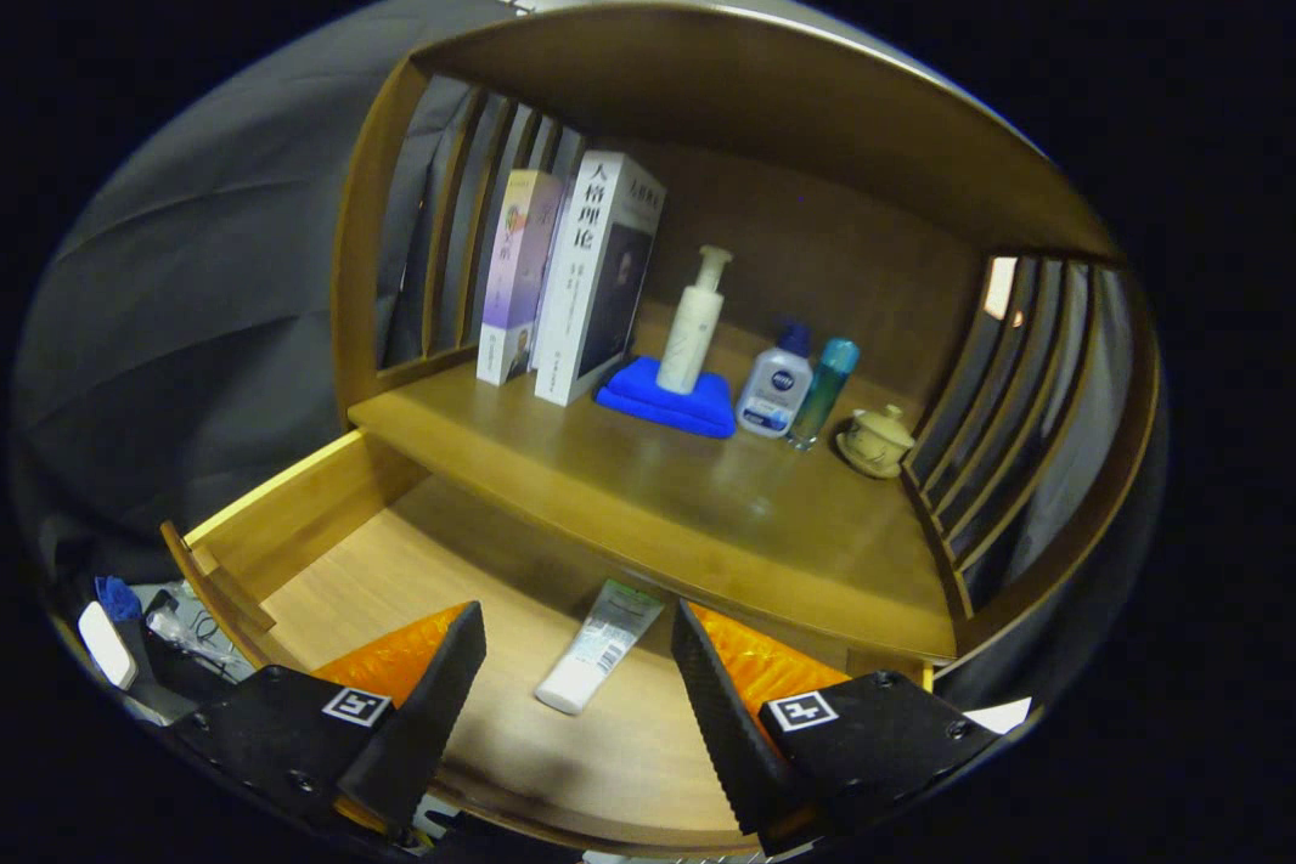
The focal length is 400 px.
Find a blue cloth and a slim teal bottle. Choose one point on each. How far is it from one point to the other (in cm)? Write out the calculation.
Blue cloth: pixel (698, 411), depth ≈ 35.3 cm
Slim teal bottle: pixel (839, 360), depth ≈ 31.7 cm
Difference across the image ≈ 15.0 cm
Depth difference = 35.3 - 31.7 = 3.6 cm
Straight-line distance = √(difference across the image² + depth difference²) = √(15.0² + 3.6²) = 15.4 cm
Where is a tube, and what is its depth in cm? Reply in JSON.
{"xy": [623, 615], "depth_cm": 28.4}
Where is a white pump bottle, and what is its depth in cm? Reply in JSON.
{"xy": [698, 311], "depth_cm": 35.6}
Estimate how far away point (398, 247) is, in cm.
63.8
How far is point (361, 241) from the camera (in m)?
0.22
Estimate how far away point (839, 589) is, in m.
0.21
